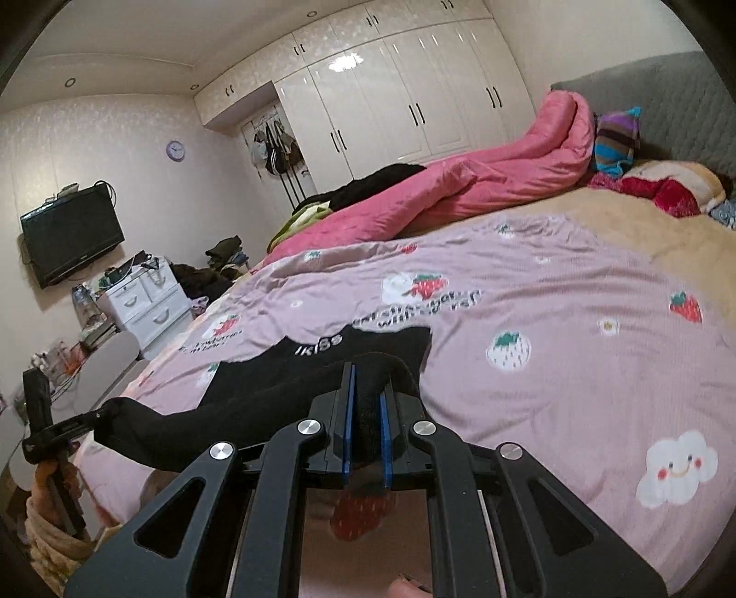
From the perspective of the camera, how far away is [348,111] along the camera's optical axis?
2.238m

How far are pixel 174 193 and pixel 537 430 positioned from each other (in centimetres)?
286.9

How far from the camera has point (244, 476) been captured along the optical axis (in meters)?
0.061

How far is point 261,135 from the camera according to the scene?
9.407 ft

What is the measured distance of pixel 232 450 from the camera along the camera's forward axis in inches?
2.53

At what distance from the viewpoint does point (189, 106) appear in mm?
2160

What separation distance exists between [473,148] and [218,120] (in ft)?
9.306

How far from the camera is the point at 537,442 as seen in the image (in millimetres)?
195

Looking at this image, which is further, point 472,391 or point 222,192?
point 222,192

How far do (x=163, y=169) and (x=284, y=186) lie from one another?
159.1 centimetres

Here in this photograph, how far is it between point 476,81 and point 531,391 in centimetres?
284.1

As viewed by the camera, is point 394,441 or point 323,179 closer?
point 394,441

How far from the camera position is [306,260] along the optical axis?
84.7 centimetres

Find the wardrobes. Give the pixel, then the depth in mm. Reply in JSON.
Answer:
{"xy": [414, 101], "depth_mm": 2109}

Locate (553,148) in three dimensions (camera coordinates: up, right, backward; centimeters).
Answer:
(71.1, 86.6, -94.5)

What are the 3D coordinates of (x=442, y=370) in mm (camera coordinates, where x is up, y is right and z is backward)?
(-87, 99, -347)

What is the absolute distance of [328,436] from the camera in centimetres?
7.6

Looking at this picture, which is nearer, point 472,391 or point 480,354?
point 472,391
